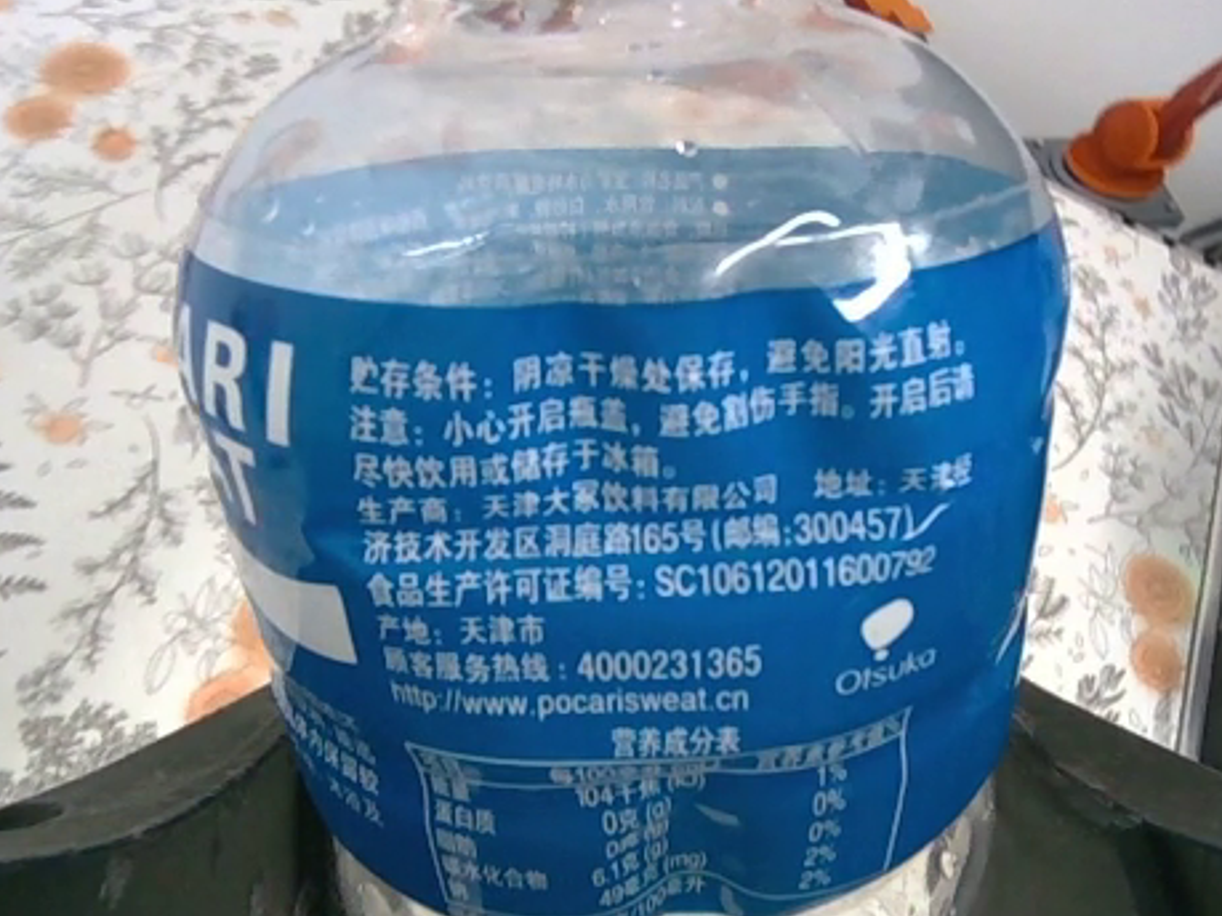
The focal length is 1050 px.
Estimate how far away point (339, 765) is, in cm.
7.1
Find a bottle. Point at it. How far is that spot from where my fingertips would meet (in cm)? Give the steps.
Where the fingertips would meet: pixel (666, 624), depth ≈ 14.9 cm
Bottle: pixel (624, 304), depth ≈ 5.2 cm
Ahead = object depth - fingertip depth = 5.2 - 14.9 = -9.7 cm
Right of the fingertips ≈ -0.3 cm
Down from the fingertips ≈ -2.8 cm
Distance = √(ahead² + right² + down²) = √((-9.7)² + (-0.3)² + (-2.8)²) = 10.1 cm
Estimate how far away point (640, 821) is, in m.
0.064
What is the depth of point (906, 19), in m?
0.687
